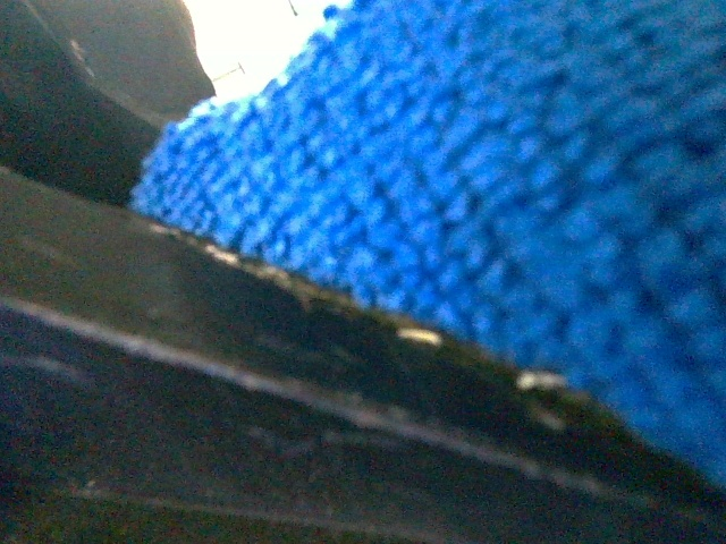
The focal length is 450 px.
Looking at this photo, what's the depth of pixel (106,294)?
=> about 4.7 centimetres
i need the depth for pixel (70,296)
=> about 4.5 centimetres
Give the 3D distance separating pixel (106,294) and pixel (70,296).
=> about 0.3 centimetres
